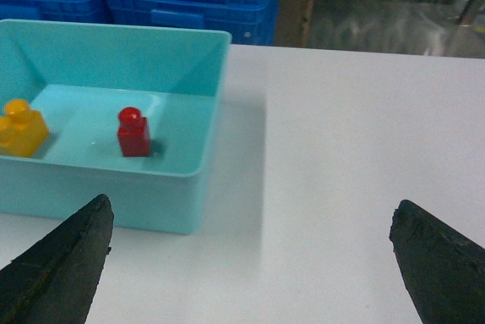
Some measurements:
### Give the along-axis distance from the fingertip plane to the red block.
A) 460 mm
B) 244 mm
B

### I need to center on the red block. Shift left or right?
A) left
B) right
A

